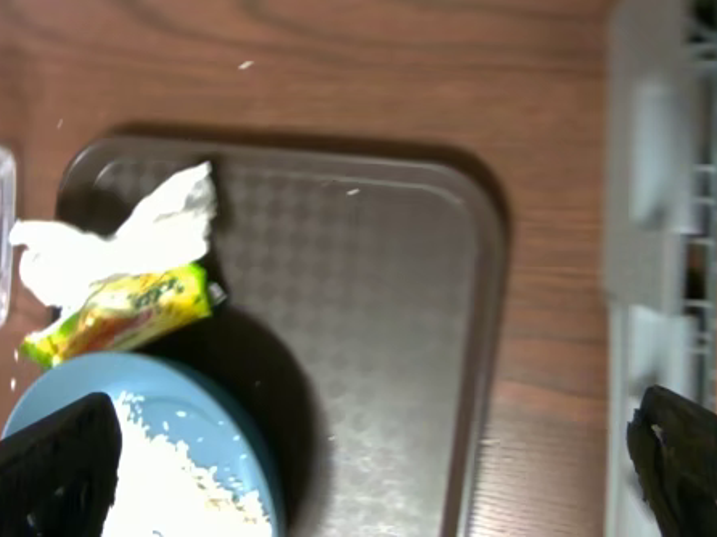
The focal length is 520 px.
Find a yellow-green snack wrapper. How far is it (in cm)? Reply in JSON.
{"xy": [137, 306], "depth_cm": 34.1}
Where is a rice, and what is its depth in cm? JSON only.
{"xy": [172, 504], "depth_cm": 35.0}
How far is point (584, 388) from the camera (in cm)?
28.6
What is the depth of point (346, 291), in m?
0.32
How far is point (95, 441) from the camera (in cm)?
8.5
